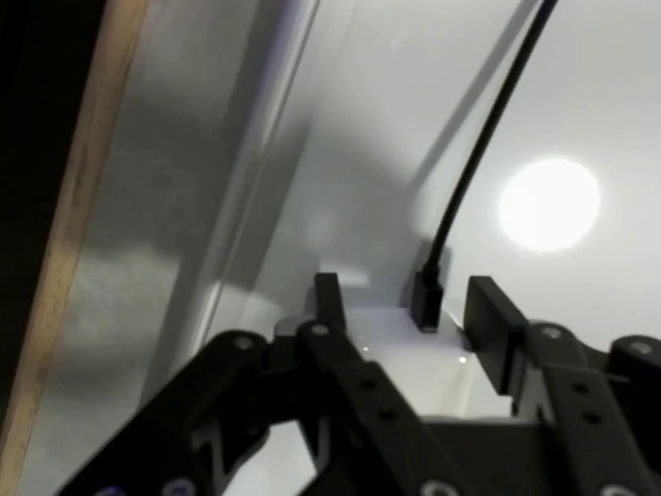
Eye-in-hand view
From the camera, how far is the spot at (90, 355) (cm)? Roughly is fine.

19 cm

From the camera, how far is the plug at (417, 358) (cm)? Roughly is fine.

16 cm

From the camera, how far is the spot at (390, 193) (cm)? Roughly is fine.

17 cm

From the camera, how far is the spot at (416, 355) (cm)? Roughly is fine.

16 cm

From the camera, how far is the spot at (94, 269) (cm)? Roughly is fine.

18 cm

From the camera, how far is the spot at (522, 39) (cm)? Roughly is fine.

15 cm

